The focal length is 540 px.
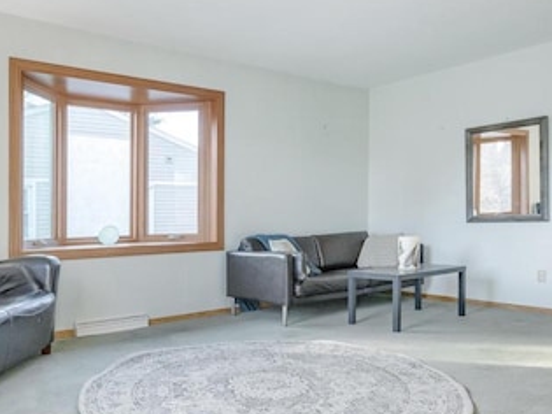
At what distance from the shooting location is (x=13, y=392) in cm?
283

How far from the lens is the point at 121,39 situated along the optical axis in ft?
15.2

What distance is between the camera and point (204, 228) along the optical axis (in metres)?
5.29

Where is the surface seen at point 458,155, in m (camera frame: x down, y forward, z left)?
(-0.55, 5.97, -1.93)

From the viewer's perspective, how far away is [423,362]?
3.46 metres

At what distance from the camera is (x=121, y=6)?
3.94 m

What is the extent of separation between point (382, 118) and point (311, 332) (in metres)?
3.30

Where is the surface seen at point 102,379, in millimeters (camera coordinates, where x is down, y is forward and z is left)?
(987, 3029, 995)

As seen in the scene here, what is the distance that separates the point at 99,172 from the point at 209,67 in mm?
1455

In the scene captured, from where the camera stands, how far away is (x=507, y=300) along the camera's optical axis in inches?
219

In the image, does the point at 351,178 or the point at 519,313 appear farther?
the point at 351,178

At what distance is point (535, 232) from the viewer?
17.7ft

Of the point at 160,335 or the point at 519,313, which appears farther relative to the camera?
the point at 519,313

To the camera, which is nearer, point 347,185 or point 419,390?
point 419,390

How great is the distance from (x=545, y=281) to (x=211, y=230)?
3209 millimetres

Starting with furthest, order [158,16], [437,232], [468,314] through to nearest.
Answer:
[437,232], [468,314], [158,16]

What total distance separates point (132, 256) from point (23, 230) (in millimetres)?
899

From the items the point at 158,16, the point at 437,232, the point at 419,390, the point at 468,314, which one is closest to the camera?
the point at 419,390

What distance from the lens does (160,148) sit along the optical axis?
5.23m

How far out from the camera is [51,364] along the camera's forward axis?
11.1ft

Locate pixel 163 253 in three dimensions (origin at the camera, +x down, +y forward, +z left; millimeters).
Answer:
(419, 4817, 1013)

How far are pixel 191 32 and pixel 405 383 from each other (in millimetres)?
3173

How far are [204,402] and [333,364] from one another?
3.32 ft
